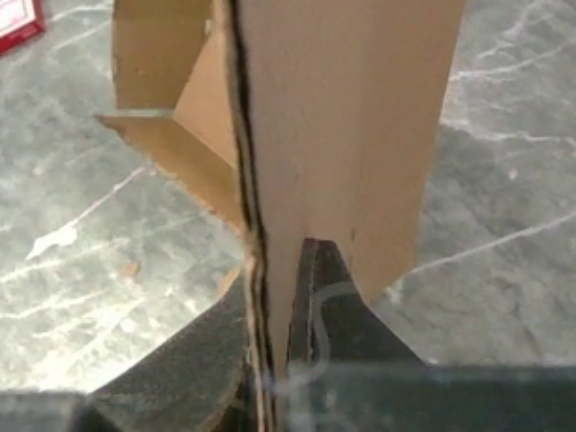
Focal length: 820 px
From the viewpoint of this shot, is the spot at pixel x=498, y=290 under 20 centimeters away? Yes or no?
No
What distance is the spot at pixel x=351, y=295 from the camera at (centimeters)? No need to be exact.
Approximately 11 centimeters
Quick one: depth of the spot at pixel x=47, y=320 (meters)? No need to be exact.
Approximately 0.48 meters
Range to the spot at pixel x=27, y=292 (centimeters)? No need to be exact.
Approximately 50 centimeters
